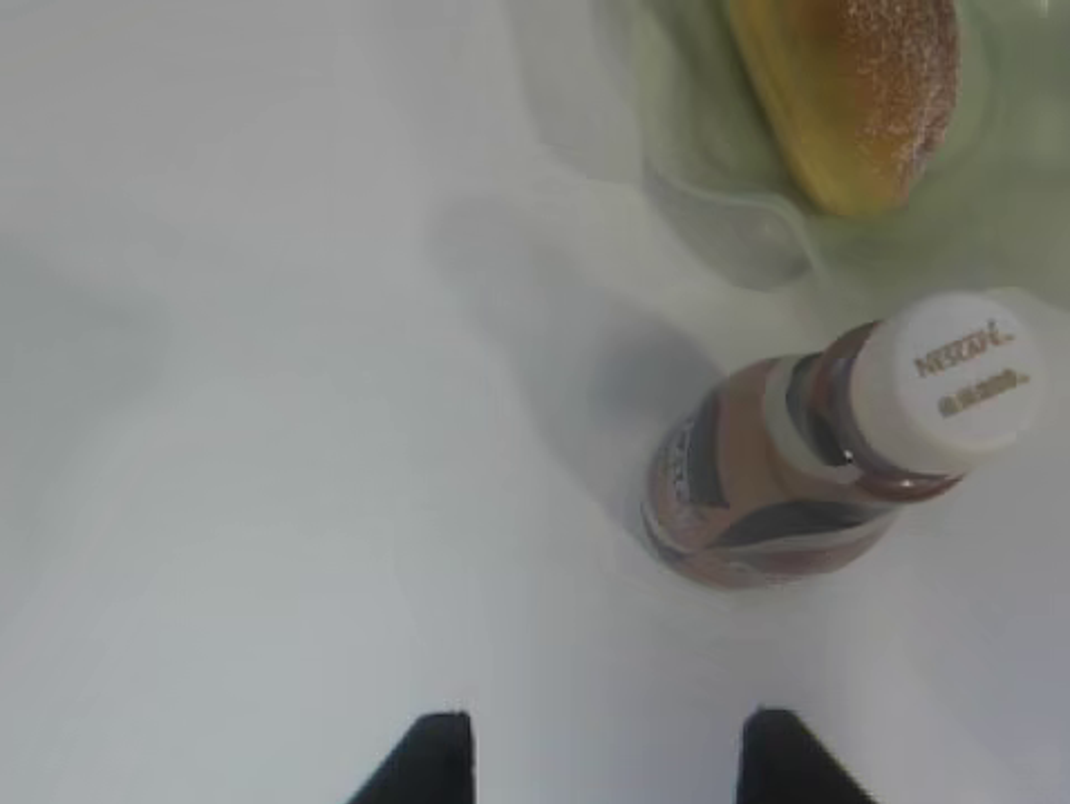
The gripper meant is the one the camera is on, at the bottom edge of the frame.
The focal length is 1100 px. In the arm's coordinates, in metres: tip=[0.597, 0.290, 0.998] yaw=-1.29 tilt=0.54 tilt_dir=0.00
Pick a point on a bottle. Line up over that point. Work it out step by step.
Bottle: at (806, 449)
Spot straight below the gripper: (473, 711)
Error right in the picture ~ 0.061 m
Error up in the picture ~ 0.059 m
Picture right, in the arm's axes = (cos(yaw), sin(yaw)) = (cos(-1.29), sin(-1.29)) = (0.277, -0.961)
Picture up, in the arm's axes = (-sin(yaw), cos(yaw)) = (0.961, 0.277)
Move = error right * picture right + error up * picture up = 0.061 * (0.277, -0.961) + 0.059 * (0.961, 0.277) = (0.074, -0.042) m
Target = tip + move = (0.597, 0.290) + (0.074, -0.042) = (0.671, 0.248) m
Distance to move = sqrt(0.074**2 + (-0.042)**2) = 0.085 m
Already lined up (within 0.02 m)? 0.085 >= 0.02, so no
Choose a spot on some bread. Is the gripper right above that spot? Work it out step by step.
Bread: at (858, 77)
Spot straight below the gripper: (473, 711)
Error right in the picture ~ 0.102 m
Error up in the picture ~ 0.185 m
Picture right, in the arm's axes = (cos(yaw), sin(yaw)) = (cos(-1.29), sin(-1.29)) = (0.277, -0.961)
Picture up, in the arm's axes = (-sin(yaw), cos(yaw)) = (0.961, 0.277)
Move = error right * picture right + error up * picture up = 0.102 * (0.277, -0.961) + 0.185 * (0.961, 0.277) = (0.206, -0.047) m
Target = tip + move = (0.597, 0.290) + (0.206, -0.047) = (0.803, 0.243) m
Distance to move = sqrt(0.206**2 + (-0.047)**2) = 0.211 m
Lined up (within 0.02 m)? 0.211 >= 0.02, so no
